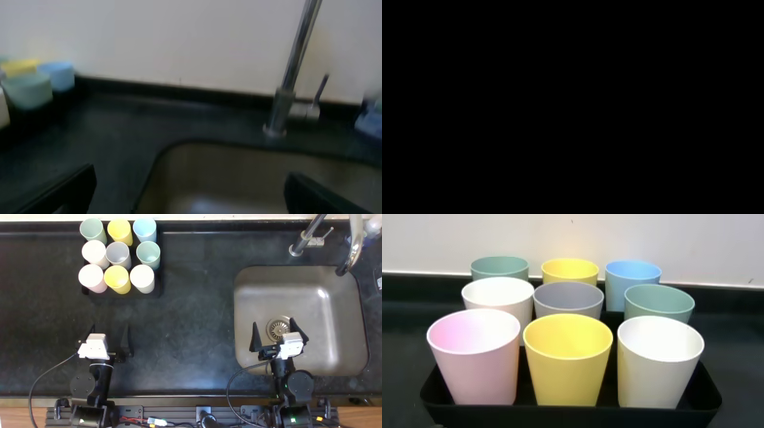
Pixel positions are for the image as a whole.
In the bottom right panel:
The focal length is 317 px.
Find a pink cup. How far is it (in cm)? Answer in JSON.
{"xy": [476, 354], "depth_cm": 24.1}
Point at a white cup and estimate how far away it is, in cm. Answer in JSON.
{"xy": [659, 361], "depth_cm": 23.6}
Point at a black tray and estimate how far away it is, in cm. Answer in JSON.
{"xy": [572, 420], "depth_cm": 26.5}
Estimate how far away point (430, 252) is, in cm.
46.0
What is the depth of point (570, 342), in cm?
29.6
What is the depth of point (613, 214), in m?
0.427
